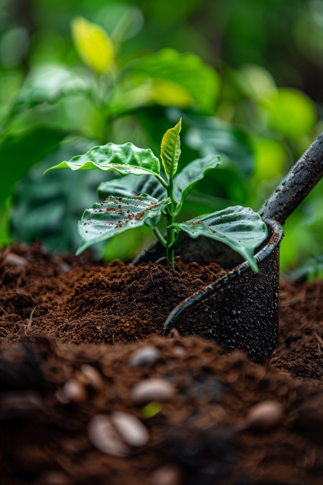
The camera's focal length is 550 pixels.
Depth estimate for the yellow-green leaf at (171,149), please. (Unit: cm)
Answer:
25.8
Which is largest, the green leaf at (115,160) or the yellow-green leaf at (171,149)?
Answer:
green leaf
To pick up the plant stem at (170,229), how wide is it across, in cm?
Answer:
0.3
When you look at this picture and think about how far things are from the camera, which would you say is nearer, the coffee bean at (153,390) or the plant stem at (170,229)?
Answer:
coffee bean
camera to the green leaf at (115,160) distance pls
(Unit: cm)
Answer:
24.5
Which of these is bigger in the real scene: the coffee bean at (153,390) or the plant stem at (170,229)?
Answer:
plant stem
How much is the width of the coffee bean at (153,390), in cm?
Answer:
0.8
